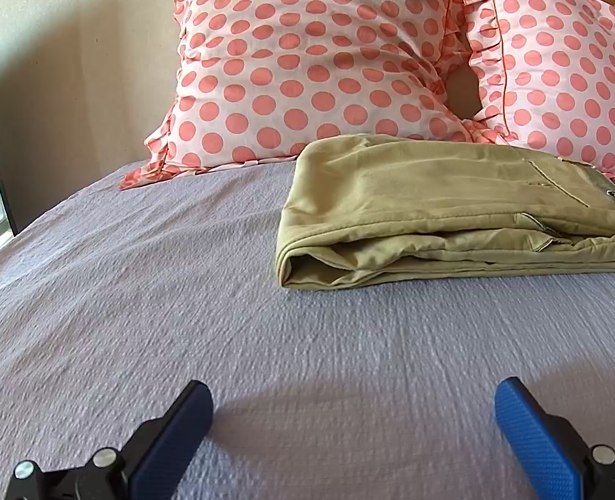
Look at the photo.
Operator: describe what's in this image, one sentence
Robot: A folded olive-khaki garment lies on a bed with a greyish cover, in front of pink polka-dot pillows, with two gripper fingers at the bottom edge.
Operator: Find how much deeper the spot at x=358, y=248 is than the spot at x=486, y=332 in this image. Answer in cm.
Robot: 3.2 cm
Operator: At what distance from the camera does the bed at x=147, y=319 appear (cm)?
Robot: 16.4 cm
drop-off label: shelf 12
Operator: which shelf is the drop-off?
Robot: shelf 12
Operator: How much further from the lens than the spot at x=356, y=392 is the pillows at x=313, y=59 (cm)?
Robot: 28.3 cm
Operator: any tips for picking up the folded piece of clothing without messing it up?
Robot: Grip all the layers together and lift slowly so it doesn't unfold.
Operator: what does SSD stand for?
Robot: solid-state drive
